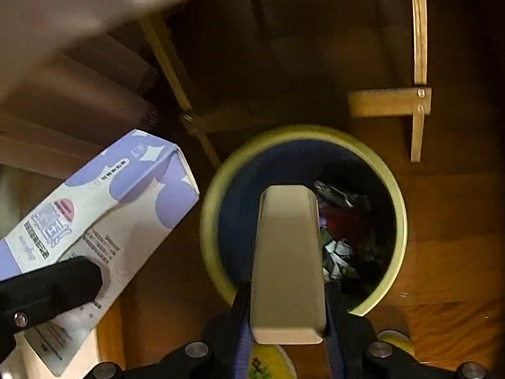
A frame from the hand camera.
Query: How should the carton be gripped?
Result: Gently, so it isn't crushed.
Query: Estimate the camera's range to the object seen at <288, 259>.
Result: approx. 11.7 cm
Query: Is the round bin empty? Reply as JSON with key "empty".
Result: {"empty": false}
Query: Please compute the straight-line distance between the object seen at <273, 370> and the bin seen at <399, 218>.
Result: approx. 38.4 cm
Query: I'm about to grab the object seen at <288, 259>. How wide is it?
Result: approx. 2.6 cm
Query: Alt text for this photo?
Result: A robot gripper holds a purple and white carton beside a round bin on a wooden floor.
